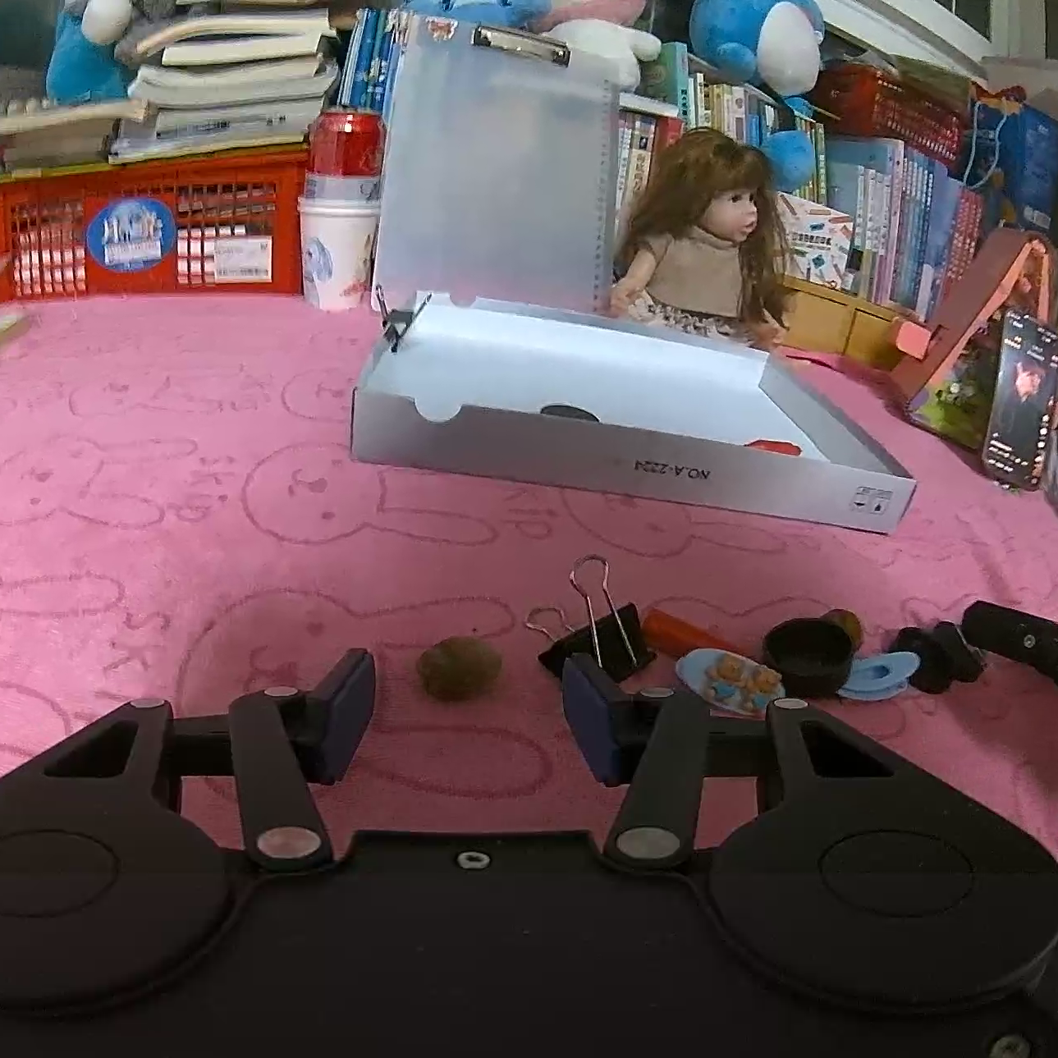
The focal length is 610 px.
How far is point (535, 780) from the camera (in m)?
0.152
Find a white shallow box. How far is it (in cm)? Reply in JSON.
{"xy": [641, 473], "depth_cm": 27.6}
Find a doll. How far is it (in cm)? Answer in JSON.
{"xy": [703, 247], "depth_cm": 51.8}
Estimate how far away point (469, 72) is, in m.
0.479
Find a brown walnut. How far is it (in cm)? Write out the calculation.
Position in the image: (458, 670)
Edges: (419, 682), (500, 655)
Size in pixels = √((500 − 419)² + (682 − 655)²) = 85 px
Real size ≈ 2.5 cm
Depth = focal length × real size ÷ size in pixels = 610 × 2.5 ÷ 85 = 17.9 cm
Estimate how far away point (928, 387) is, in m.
0.480
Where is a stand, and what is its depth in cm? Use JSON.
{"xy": [964, 324], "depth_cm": 44.4}
